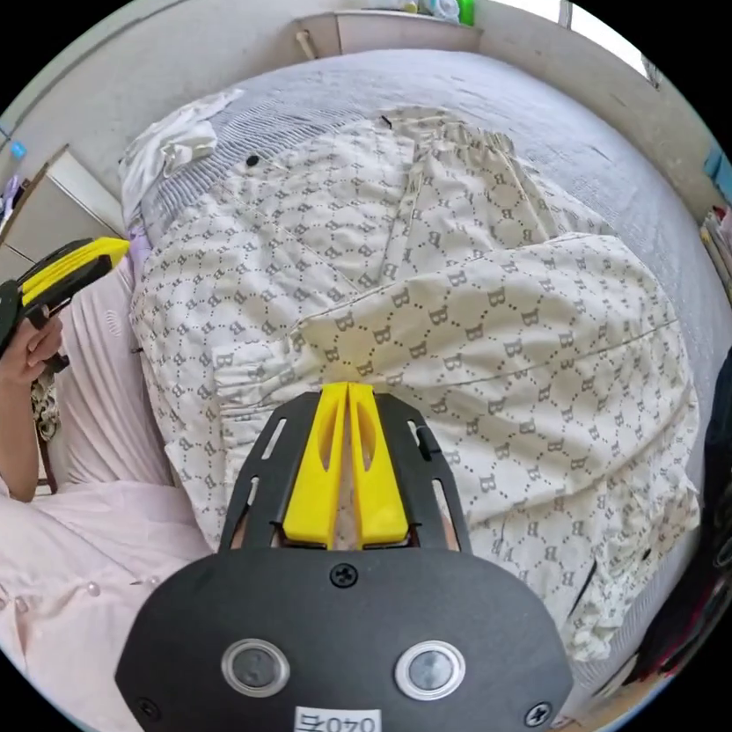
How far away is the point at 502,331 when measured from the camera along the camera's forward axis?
144 millimetres

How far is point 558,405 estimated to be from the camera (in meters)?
0.133

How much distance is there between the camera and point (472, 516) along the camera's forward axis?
0.119 m

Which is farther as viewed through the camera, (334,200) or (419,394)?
(334,200)

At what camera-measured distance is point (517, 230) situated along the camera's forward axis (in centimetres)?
18.5

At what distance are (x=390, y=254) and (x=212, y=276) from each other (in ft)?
0.567

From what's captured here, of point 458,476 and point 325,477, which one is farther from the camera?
point 458,476

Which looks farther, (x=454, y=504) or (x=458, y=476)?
(x=458, y=476)

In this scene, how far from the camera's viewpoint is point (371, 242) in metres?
0.198

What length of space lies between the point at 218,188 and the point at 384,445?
1.209 feet

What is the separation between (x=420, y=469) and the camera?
74mm

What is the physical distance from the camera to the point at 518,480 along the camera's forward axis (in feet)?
0.405

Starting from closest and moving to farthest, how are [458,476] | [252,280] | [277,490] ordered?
[277,490] → [458,476] → [252,280]

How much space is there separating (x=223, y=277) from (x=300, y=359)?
0.416 ft

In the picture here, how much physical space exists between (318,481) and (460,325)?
0.126 metres

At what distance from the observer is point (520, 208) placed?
18.1 centimetres

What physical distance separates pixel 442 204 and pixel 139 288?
0.347m

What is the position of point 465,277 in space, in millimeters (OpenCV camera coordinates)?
(64, -57, 148)

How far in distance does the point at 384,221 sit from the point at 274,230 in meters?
0.107

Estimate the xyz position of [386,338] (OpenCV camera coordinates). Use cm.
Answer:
(1.3, -1.8, 15.9)

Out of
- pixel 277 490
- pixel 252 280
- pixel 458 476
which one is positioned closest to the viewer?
pixel 277 490

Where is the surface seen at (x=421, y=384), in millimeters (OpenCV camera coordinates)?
(34, 11, 150)

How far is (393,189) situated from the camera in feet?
0.709
